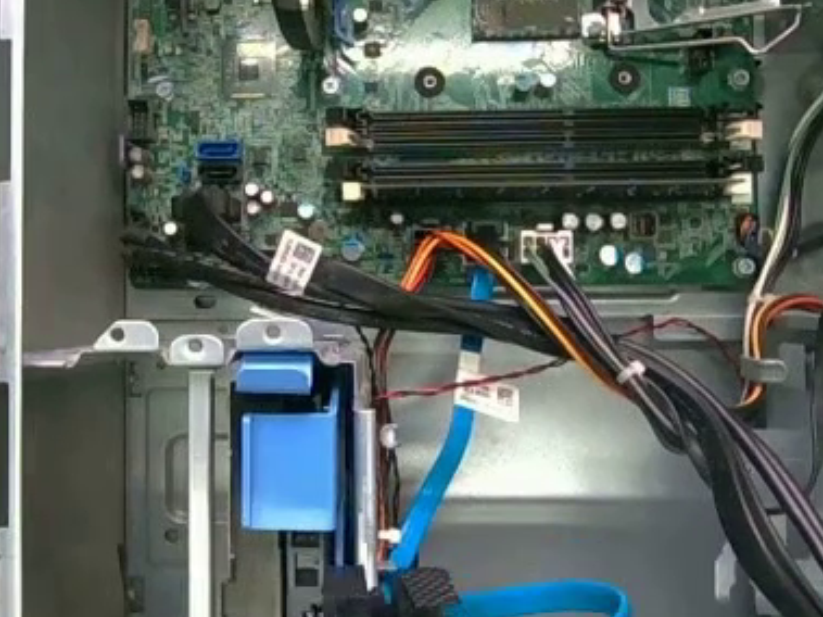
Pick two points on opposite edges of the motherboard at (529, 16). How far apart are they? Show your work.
Physical size: about 23.3 cm
Edges: (131, 16), (750, 16)
Size in the image = 750 - 131 = 619 px
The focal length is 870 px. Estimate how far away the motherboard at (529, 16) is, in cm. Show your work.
Distance = focal length * physical size / size in the image = 870 * 23.3 / 619 = 32.7 cm
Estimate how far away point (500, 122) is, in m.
0.327
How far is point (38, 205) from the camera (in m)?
0.227
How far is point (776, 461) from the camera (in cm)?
25.2
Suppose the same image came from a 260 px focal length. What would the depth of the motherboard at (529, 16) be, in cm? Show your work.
Distance = focal length * physical size / size in the image = 260 * 23.3 / 619 = 9.8 cm
